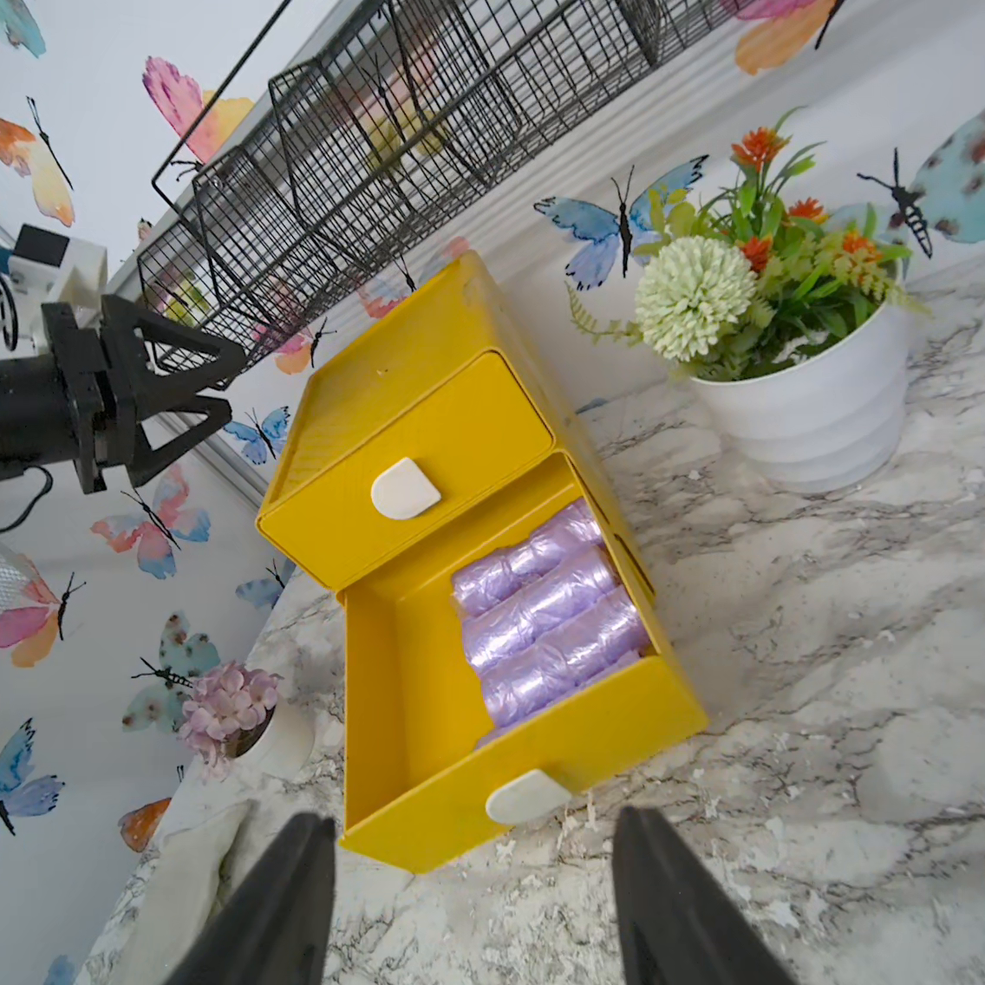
The fingertips would draw level with the yellow drawer at (473, 435) after a forward move of 263 mm.
The separation between the fingertips and the lilac roll at (502, 630) measures 254 mm.
The lateral shift required before the jaws line up with the yellow drawer at (473, 435) is 7 mm right.
